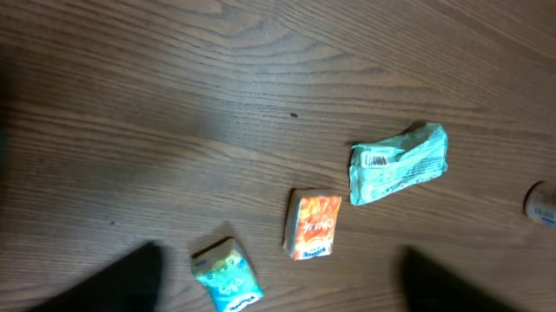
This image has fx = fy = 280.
**After a left-right mirror of this image, would the teal packet located at (396, 163) sit in the right or left half?**
left

**If this photo were placed immediately to the left of another photo, would the teal packet located at (396, 163) be closer to the join than to this photo's outer edge?**
yes

